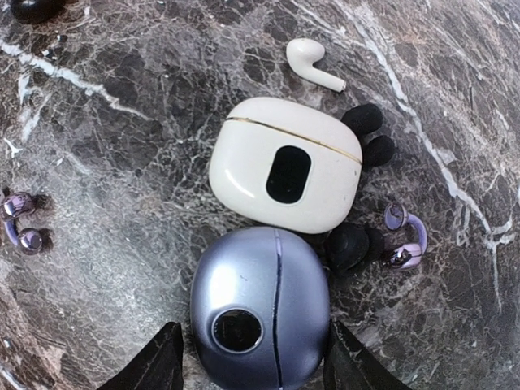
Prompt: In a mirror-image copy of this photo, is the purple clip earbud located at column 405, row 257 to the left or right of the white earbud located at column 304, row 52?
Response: left

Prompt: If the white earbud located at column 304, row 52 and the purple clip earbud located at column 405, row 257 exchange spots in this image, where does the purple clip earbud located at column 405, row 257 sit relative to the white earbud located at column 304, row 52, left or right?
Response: left

